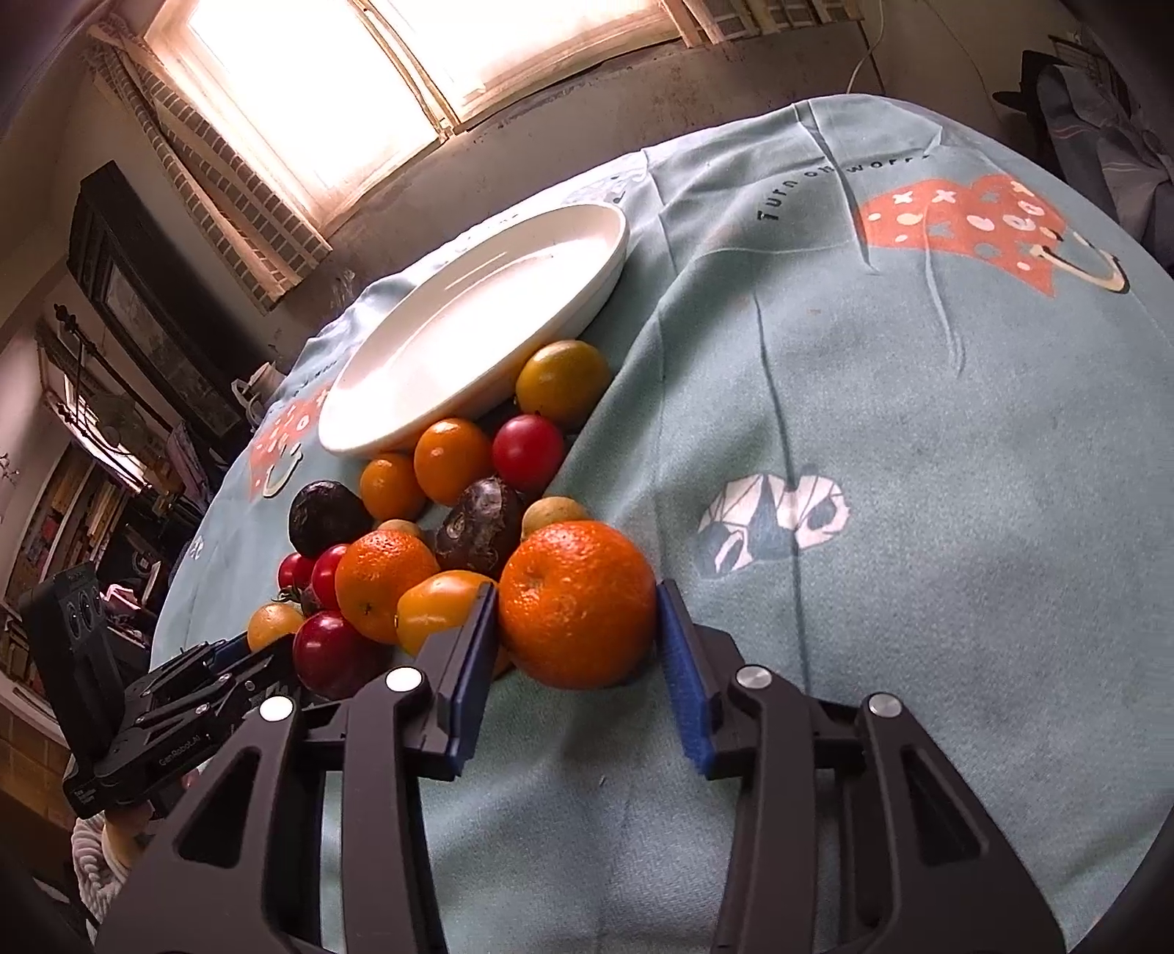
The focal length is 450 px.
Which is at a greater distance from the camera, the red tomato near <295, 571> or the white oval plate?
the white oval plate
